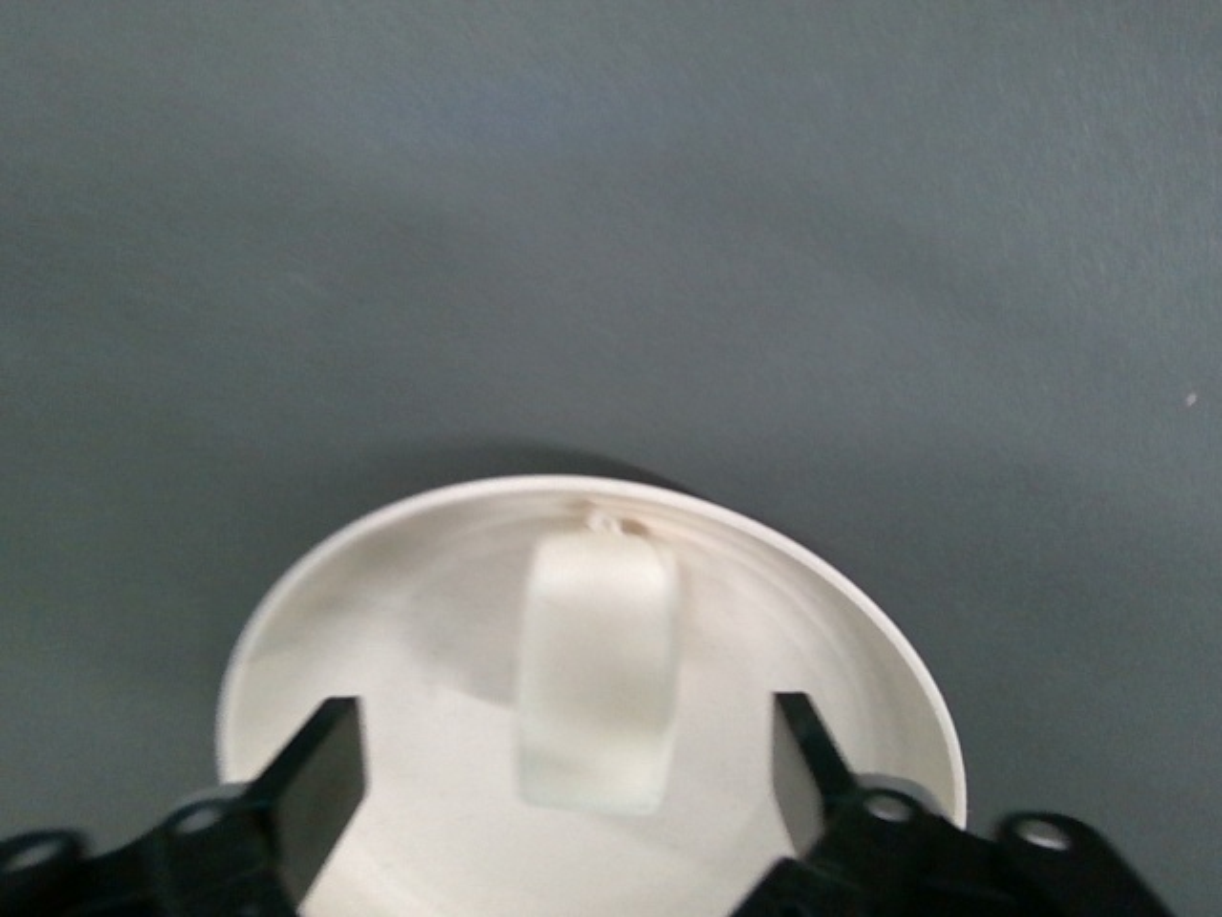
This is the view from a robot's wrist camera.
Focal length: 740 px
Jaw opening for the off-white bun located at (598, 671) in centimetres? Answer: 4.0
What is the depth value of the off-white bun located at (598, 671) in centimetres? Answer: 18.1
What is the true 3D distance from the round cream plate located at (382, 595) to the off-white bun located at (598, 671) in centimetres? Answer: 6.5
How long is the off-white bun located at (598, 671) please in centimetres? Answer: 7.5
